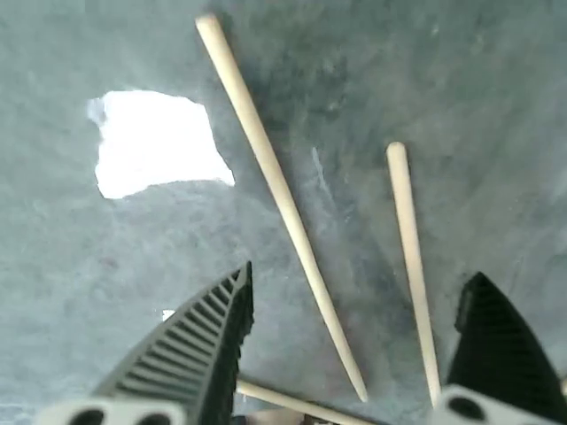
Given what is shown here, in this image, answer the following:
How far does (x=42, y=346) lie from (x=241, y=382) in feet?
0.315

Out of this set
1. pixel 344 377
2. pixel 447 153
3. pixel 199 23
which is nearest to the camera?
pixel 199 23

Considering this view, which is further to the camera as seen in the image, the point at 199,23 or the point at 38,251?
the point at 38,251

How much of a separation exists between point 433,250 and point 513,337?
66mm

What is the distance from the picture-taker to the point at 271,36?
0.114 meters

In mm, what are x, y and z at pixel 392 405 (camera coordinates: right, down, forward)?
(60, 105, 221)

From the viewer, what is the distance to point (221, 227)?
15.0 cm

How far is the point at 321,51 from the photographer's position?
116 millimetres

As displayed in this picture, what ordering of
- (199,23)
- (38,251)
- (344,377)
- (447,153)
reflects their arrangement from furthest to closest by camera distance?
(344,377), (38,251), (447,153), (199,23)

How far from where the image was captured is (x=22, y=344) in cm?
18.8

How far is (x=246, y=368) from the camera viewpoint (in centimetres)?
19.9

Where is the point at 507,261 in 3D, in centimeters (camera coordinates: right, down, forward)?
(9.0, 1.9, 16.0)

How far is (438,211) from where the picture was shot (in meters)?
0.147

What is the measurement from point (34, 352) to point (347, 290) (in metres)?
0.151

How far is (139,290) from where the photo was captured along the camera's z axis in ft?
0.552

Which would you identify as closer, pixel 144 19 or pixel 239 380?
pixel 144 19

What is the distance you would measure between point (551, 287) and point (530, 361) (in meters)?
0.102

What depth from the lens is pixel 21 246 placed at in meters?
0.155

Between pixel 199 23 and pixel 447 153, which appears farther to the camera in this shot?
pixel 447 153

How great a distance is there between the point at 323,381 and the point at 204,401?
14.4 cm

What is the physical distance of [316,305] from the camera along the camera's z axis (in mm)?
174

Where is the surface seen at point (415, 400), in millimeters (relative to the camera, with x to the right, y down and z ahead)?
(72, 101, 218)
